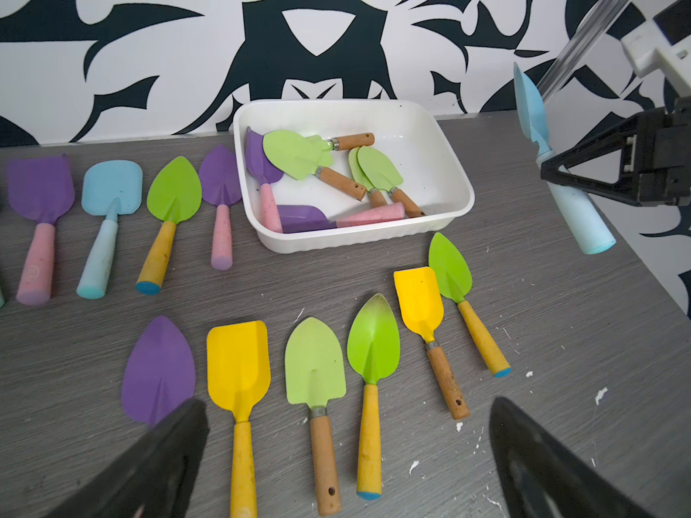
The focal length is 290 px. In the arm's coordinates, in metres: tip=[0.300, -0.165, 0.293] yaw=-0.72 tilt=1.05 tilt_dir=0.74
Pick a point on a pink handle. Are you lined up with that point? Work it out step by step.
Pink handle: pixel (37, 275)
Spot straight below the gripper: (293, 443)
Gap right in the picture: about -0.298 m
Gap up in the picture: about 0.149 m
Picture right, in the arm's axes = (cos(yaw), sin(yaw)) = (cos(-0.72), sin(-0.72)) = (0.752, -0.659)
Picture up, in the arm's axes = (-sin(yaw), cos(yaw)) = (0.659, 0.752)
Move = gap right * picture right + gap up * picture up = -0.298 * (0.752, -0.659) + 0.149 * (0.659, 0.752) = (-0.126, 0.308) m
Goal = tip + move = (0.300, -0.165) + (-0.126, 0.308) = (0.174, 0.143) m
Distance to move = sqrt((-0.126)^2 + 0.308^2) = 0.333 m
Lined up (within 0.02 m)? 0.333 >= 0.02, so no
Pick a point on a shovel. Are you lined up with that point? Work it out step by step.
Shovel: pixel (421, 302)
Spot straight below the gripper: (293, 443)
Gap right in the picture: about 0.169 m
Gap up in the picture: about 0.163 m
Picture right, in the arm's axes = (cos(yaw), sin(yaw)) = (cos(-0.72), sin(-0.72)) = (0.752, -0.659)
Picture up, in the arm's axes = (-sin(yaw), cos(yaw)) = (0.659, 0.752)
Move = gap right * picture right + gap up * picture up = 0.169 * (0.752, -0.659) + 0.163 * (0.659, 0.752) = (0.235, 0.011) m
Goal = tip + move = (0.300, -0.165) + (0.235, 0.011) = (0.535, -0.154) m
Distance to move = sqrt(0.235^2 + 0.011^2) = 0.235 m
Lined up (within 0.02 m)? 0.235 >= 0.02, so no
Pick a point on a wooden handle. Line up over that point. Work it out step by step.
Wooden handle: pixel (453, 396)
Spot straight below the gripper: (293, 443)
Gap right in the picture: about 0.186 m
Gap up in the picture: about 0.045 m
Picture right, in the arm's axes = (cos(yaw), sin(yaw)) = (cos(-0.72), sin(-0.72)) = (0.752, -0.659)
Picture up, in the arm's axes = (-sin(yaw), cos(yaw)) = (0.659, 0.752)
Move = gap right * picture right + gap up * picture up = 0.186 * (0.752, -0.659) + 0.045 * (0.659, 0.752) = (0.170, -0.089) m
Goal = tip + move = (0.300, -0.165) + (0.170, -0.089) = (0.470, -0.254) m
Distance to move = sqrt(0.170^2 + (-0.089)^2) = 0.192 m
Lined up before the move (within 0.02 m)? 0.192 >= 0.02, so no
